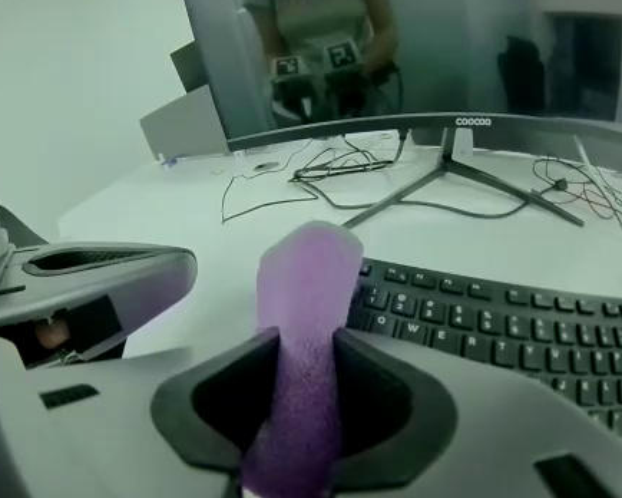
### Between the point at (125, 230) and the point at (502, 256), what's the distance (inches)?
About 26.0 in, straight-line.

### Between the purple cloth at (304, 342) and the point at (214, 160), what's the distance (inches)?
About 30.5 in, straight-line.

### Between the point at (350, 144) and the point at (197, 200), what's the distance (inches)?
About 15.6 in, straight-line.

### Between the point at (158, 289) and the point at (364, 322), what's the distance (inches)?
About 4.7 in, straight-line.

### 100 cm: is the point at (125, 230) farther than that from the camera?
no

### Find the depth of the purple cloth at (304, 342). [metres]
About 0.098 m.

